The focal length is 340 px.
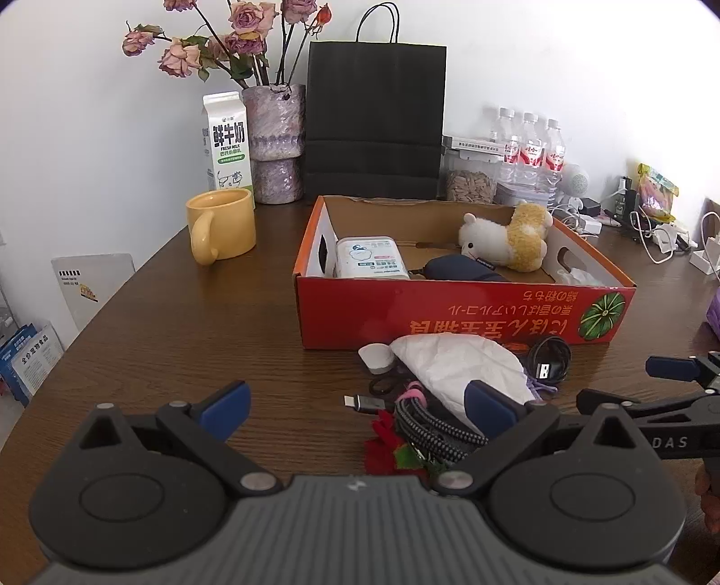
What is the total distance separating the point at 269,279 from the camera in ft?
1.26

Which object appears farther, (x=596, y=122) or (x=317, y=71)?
(x=596, y=122)

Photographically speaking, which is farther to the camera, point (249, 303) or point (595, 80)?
point (595, 80)

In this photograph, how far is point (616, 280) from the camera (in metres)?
0.28

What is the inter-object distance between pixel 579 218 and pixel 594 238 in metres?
0.06

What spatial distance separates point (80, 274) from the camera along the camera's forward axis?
0.84 meters

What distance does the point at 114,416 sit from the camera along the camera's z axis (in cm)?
7.1

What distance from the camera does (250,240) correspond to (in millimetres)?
447

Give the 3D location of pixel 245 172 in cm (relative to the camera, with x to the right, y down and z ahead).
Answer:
(-20.7, -23.6, 56.3)

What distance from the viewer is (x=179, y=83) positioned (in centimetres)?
57.5

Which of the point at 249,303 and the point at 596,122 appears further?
the point at 596,122

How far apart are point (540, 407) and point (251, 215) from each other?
1.411 feet

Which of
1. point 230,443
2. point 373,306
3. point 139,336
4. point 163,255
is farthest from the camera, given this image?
point 163,255

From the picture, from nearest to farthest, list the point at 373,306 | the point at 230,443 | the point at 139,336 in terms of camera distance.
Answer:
the point at 230,443
the point at 373,306
the point at 139,336

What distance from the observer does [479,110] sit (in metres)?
0.62

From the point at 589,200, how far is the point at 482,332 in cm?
70.5

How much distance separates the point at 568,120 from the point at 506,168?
0.783 ft

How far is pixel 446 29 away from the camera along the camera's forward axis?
52.0cm

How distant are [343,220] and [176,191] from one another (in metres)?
0.54

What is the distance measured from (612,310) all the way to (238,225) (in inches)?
17.67

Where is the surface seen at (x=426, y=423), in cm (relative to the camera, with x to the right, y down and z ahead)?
(3.8, 6.8, 17.4)

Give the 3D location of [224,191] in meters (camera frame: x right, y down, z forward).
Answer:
(-0.200, -0.163, 0.457)

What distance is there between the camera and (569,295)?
249 mm
